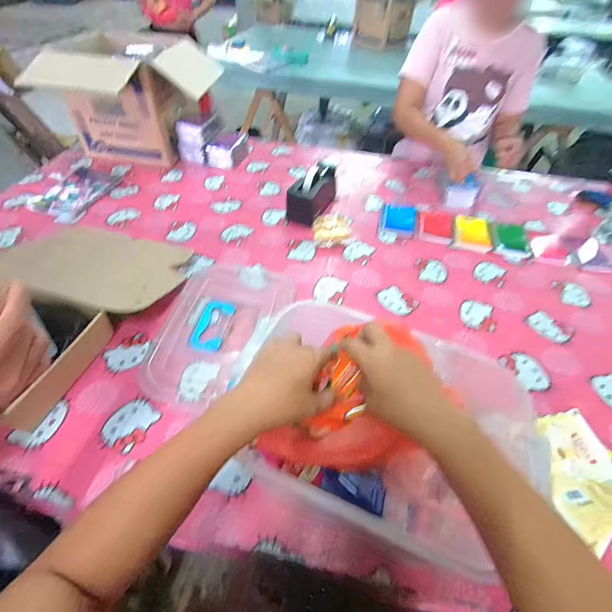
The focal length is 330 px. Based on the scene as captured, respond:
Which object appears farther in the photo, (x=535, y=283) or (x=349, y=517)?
(x=535, y=283)

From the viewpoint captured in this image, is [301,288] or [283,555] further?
[301,288]

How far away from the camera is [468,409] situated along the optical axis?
0.464m

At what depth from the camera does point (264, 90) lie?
203.5 centimetres

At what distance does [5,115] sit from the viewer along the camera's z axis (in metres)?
1.592

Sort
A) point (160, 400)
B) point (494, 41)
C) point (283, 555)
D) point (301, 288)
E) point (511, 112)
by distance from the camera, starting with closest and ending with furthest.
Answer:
point (283, 555), point (160, 400), point (301, 288), point (494, 41), point (511, 112)

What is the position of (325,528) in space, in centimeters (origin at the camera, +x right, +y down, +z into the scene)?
(2.5, 30.1, 45.6)

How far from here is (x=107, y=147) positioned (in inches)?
43.05

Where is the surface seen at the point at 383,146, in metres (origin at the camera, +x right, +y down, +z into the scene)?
(0.583, -1.207, 2.513)

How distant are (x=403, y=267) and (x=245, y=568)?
66.0 centimetres

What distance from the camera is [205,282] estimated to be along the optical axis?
0.731 metres

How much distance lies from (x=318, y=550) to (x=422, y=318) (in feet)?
1.503

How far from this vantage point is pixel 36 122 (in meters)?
1.665

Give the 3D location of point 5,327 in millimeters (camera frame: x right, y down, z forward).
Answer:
(-249, 17, 271)

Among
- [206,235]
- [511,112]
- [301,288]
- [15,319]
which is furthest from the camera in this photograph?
[511,112]

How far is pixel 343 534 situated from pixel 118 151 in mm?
1259

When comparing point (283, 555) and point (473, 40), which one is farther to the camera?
point (473, 40)

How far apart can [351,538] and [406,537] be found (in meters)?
0.072

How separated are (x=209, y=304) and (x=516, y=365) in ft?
2.032

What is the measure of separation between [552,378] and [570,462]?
171 mm

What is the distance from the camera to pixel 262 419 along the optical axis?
0.304 m

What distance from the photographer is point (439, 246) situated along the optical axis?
0.868 metres

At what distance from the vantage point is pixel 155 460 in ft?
0.926
